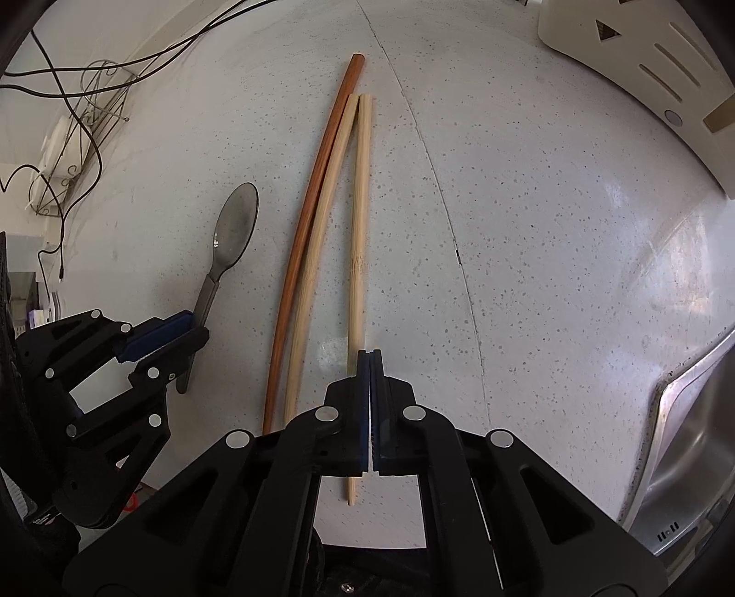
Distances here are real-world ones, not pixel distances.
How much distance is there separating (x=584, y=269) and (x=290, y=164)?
160 millimetres

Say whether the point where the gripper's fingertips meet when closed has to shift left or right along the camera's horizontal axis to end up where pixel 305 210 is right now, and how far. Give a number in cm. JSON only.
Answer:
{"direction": "left", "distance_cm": 3.0}

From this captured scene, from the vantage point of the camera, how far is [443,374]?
0.123m

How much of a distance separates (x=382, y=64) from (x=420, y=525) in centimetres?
27.7

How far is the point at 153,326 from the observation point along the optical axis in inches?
5.10

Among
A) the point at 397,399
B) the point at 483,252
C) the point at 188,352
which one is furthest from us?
the point at 188,352

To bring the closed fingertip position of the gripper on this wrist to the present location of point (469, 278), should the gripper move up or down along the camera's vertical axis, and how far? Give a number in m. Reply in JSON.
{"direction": "up", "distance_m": 0.042}

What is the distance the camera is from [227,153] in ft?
0.496

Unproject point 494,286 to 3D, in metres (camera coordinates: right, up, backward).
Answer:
(0.057, 0.002, -0.116)

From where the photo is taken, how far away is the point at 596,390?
102 millimetres

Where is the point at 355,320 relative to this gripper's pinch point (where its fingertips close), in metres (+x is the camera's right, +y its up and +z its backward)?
(-0.006, 0.023, 0.001)

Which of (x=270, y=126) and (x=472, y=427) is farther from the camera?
(x=270, y=126)

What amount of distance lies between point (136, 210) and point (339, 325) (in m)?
0.214

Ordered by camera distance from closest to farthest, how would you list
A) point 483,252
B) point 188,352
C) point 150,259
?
point 483,252 < point 188,352 < point 150,259

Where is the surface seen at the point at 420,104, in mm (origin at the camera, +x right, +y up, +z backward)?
(28, 96, -121)

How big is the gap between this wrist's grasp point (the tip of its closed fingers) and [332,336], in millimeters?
23

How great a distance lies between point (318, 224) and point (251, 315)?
0.063 metres

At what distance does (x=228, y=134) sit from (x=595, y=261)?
227 millimetres

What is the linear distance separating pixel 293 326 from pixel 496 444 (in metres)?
0.108

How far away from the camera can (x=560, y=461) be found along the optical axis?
10.7 cm

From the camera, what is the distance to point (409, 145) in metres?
0.123

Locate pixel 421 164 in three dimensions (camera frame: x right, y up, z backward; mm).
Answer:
(26, 60, -122)

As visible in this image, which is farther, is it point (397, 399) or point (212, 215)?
point (212, 215)

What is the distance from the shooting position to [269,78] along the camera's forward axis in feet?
0.471

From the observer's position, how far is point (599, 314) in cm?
10.2

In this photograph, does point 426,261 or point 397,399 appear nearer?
point 397,399

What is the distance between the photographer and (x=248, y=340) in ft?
0.488
